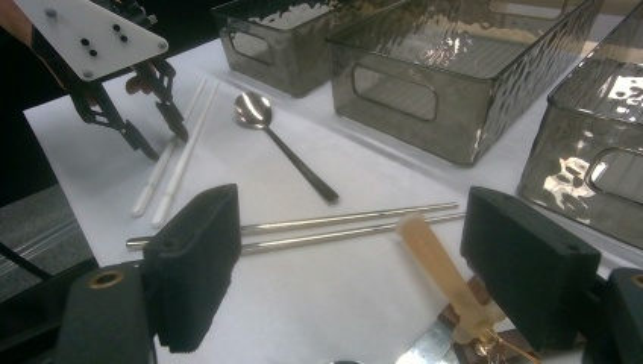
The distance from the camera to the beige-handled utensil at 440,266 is 0.183 m.
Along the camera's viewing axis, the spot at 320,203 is 0.253 m out.
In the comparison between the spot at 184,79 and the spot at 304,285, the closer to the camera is the spot at 304,285.
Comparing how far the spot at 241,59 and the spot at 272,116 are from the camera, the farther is the spot at 241,59.
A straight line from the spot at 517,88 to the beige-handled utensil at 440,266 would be 0.163 m long.
